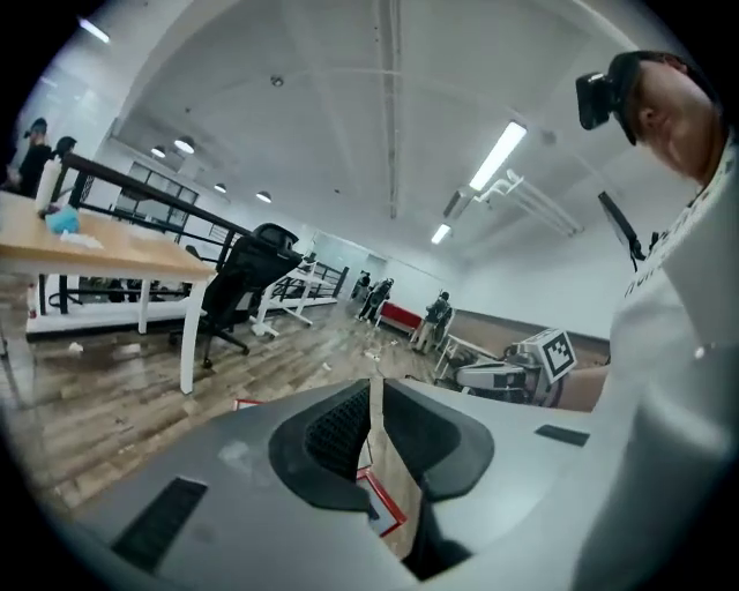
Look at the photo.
<question>Work out how far point column 293, row 331 is from the camera's viewpoint.</question>
<answer>It's about 224 cm away.</answer>
<question>Need depth of point column 375, row 383 from the camera.</question>
<answer>About 187 cm from the camera.</answer>
<question>Depth of point column 403, row 210 minus depth of point column 452, row 208?</question>
<answer>About 204 cm.</answer>
<question>Please tell me the depth of point column 392, row 373 as seen from the camera.</question>
<answer>Estimated at 232 cm.</answer>
<question>Next, the distance between point column 375, row 383 and point column 392, row 373.</question>
<answer>51 cm or so.</answer>
<question>Estimate depth: point column 410, row 316.</question>
<answer>The depth is 485 cm.</answer>
